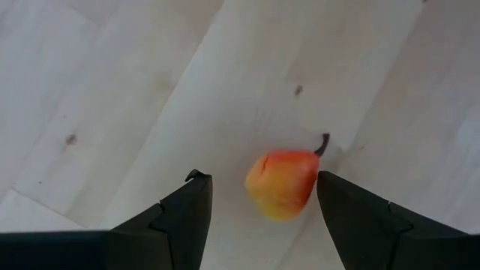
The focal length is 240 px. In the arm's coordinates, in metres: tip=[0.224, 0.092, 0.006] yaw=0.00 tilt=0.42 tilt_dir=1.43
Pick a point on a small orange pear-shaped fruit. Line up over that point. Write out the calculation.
Small orange pear-shaped fruit: pixel (283, 184)
Going straight down, the gripper lands at: (264, 179)
Offset right in the image ≈ 0.007 m
Offset up in the image ≈ -0.001 m
Image right, in the arm's axes = (cos(yaw), sin(yaw)) = (cos(0.00), sin(0.00)) = (1.000, 0.000)
Image up, in the arm's axes = (-sin(yaw), cos(yaw)) = (0.000, 1.000)
Move = offset right × image right + offset up × image up = 0.007 × (1.000, 0.000) + (-0.001) × (0.000, 1.000) = (0.007, -0.001) m
Goal = tip + move = (0.224, 0.092) + (0.007, -0.001) = (0.231, 0.091) m
Distance to move = √(0.007² + (-0.001)²) = 0.007 m
Lined up before moving (within 0.02 m)? 0.007 < 0.02, so yes
